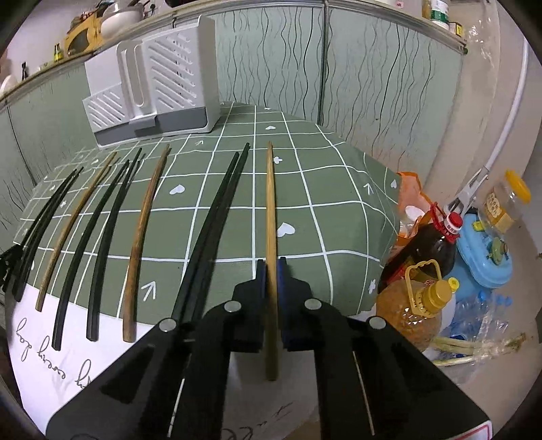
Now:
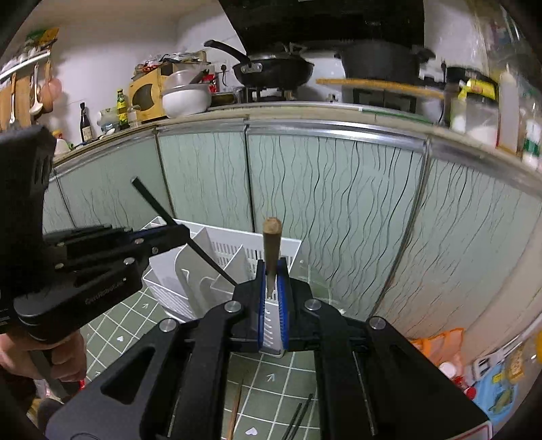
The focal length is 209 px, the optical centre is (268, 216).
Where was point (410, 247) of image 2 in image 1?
[330, 81]
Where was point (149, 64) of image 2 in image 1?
[86, 13]
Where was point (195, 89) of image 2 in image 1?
[131, 11]
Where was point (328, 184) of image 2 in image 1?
[244, 42]
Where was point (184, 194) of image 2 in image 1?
hidden
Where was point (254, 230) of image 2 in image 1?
hidden
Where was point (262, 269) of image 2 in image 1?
on the gripper
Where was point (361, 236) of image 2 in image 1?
[281, 80]
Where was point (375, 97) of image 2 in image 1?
out of view
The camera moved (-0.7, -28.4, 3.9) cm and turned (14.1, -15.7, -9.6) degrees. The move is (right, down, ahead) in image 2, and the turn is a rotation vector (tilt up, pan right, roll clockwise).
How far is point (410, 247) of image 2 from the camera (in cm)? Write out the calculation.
Same point in image 1: (330, 81)
Lens distortion: too large to triangulate
Depth by eye ≈ 42.3 cm
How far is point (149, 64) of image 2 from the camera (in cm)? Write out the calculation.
Same point in image 1: (86, 13)
Lens distortion: too large to triangulate
Depth by eye ≈ 77.5 cm
